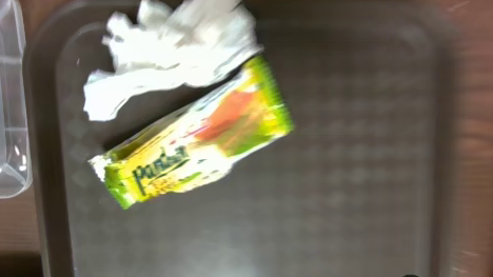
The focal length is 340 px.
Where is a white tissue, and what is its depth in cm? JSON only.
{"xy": [183, 47], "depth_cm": 23.3}
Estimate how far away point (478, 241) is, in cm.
28.2
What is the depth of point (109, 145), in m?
0.244
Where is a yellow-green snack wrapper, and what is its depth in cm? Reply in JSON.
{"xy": [183, 152], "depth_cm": 24.2}
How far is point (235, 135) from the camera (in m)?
0.243
